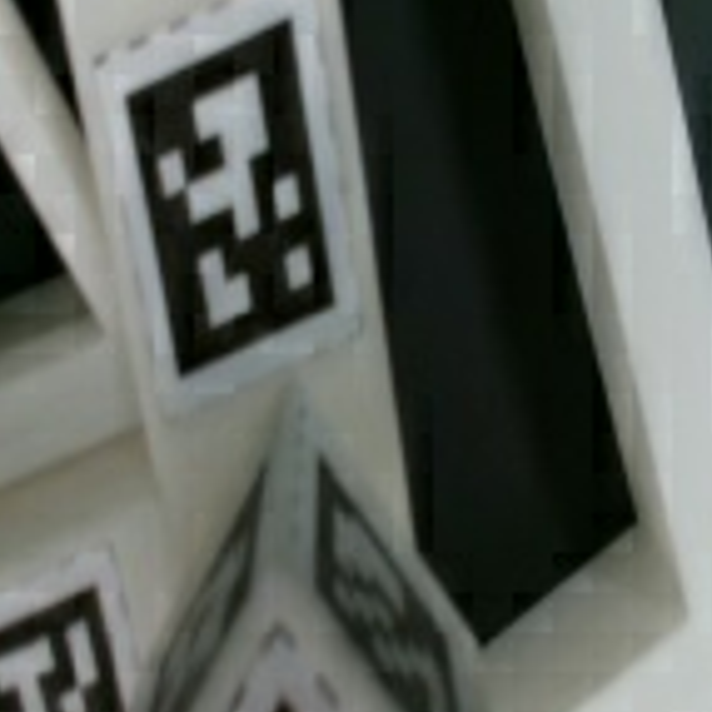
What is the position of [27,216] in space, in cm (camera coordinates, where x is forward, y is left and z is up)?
(18.8, 7.9, 1.9)

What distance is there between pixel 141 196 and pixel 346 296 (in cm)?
2.5

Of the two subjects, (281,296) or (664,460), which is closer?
(281,296)

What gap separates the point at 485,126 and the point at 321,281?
4.19 inches

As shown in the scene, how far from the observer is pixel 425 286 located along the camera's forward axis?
0.197 meters

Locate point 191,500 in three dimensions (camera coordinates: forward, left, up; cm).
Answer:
(9.7, 2.1, -1.0)

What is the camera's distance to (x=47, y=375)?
101 millimetres

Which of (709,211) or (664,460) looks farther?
(709,211)

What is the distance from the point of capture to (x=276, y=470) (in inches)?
3.32

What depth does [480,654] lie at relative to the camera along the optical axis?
0.707 ft

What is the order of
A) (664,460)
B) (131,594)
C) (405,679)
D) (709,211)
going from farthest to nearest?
(709,211) → (664,460) → (131,594) → (405,679)

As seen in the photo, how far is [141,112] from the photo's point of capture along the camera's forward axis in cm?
8.9

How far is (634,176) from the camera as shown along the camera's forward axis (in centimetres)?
16.5

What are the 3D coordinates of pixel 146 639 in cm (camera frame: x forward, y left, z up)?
(10.0, 2.7, -2.1)

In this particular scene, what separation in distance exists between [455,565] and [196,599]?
13.0cm

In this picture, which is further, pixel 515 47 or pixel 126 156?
pixel 515 47

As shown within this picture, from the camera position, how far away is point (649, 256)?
6.65 inches

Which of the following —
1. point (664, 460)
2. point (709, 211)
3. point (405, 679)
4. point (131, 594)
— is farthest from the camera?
point (709, 211)

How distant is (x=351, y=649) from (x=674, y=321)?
12.5 cm

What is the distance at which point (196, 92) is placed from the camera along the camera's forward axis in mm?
89

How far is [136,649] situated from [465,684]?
1.66 inches

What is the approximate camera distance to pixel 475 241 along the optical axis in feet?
0.642
